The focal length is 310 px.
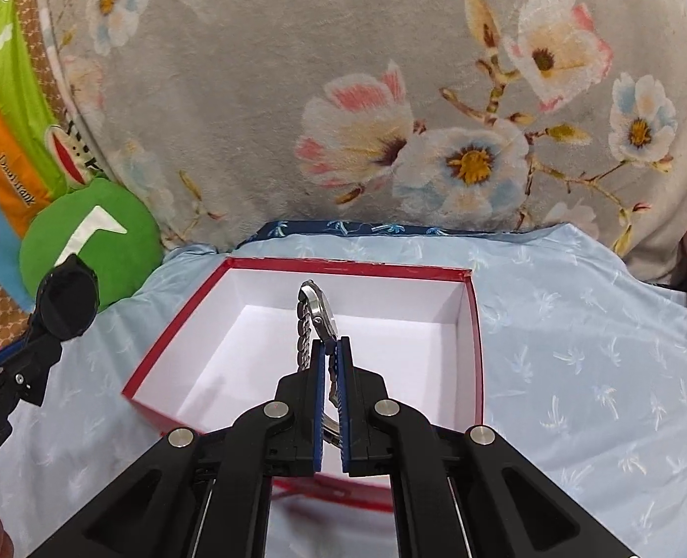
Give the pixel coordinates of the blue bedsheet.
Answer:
(602,362)

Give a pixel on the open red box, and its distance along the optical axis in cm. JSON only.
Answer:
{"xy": [473, 337], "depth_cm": 27.4}

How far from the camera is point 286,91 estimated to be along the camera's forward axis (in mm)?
352

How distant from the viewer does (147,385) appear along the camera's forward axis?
0.270 meters

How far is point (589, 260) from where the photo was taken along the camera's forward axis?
0.383m

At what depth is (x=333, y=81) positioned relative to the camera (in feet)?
1.099

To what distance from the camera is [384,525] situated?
0.204 meters

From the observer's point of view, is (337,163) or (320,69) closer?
(320,69)

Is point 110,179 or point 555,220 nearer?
point 555,220

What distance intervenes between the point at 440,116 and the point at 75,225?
2.328 ft

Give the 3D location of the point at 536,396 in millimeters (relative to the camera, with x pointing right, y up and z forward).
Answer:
(223, -136, 285)

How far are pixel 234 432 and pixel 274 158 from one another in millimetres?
446

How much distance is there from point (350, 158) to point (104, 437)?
531 mm

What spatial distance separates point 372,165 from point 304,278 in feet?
0.636

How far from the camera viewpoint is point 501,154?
372 mm

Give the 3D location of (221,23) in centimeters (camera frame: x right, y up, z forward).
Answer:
(-15.7, 33.8, 27.6)

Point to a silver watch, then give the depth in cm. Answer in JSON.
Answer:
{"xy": [318, 309], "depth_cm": 12.0}

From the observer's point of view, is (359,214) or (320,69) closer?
(320,69)

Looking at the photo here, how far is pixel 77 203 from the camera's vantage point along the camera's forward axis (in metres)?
0.475

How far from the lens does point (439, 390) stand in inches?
12.38
